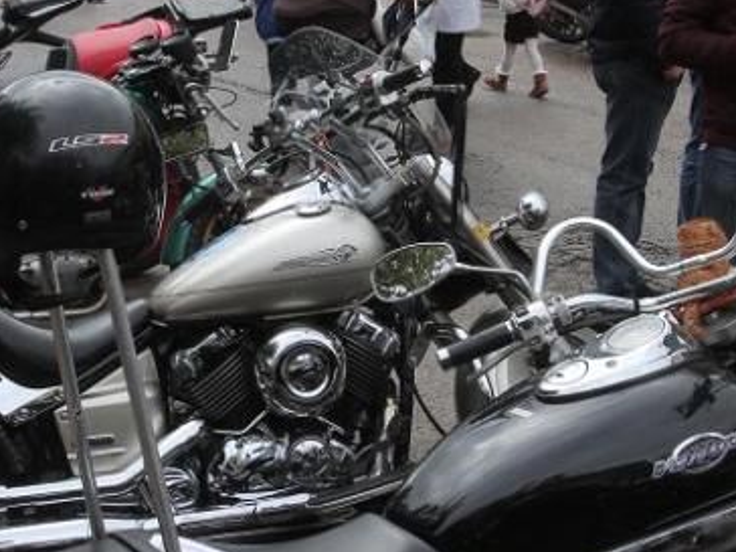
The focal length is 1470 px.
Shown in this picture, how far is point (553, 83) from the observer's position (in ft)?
38.2

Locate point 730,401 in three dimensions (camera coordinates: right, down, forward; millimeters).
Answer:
(641, 221, 2629)

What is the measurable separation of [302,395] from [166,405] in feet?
1.18

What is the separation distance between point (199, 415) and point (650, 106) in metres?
2.56

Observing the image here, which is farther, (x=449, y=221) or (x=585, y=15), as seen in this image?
(x=585, y=15)

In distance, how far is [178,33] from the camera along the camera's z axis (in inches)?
222

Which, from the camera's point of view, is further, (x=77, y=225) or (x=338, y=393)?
(x=338, y=393)

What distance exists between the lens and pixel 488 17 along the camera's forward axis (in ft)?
51.2

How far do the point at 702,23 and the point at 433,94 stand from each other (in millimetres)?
1011

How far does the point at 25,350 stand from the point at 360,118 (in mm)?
1344

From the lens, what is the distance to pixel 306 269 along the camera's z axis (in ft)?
12.6

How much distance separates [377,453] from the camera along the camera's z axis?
389 cm

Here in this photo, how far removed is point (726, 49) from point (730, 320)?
2033 mm

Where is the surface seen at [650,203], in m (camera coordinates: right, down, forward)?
(1.50, -0.39, 7.91)

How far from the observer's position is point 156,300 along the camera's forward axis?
3794 millimetres

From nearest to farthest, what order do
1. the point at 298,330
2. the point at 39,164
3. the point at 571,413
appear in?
the point at 39,164 < the point at 571,413 < the point at 298,330

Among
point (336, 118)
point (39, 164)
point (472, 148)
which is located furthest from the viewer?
point (472, 148)

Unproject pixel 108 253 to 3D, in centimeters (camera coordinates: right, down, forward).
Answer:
(-35, -3, 199)

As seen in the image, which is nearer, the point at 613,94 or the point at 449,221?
the point at 449,221

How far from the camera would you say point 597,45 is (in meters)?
5.61

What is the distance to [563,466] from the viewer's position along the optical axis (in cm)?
248

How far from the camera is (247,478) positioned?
367 cm

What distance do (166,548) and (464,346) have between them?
961mm
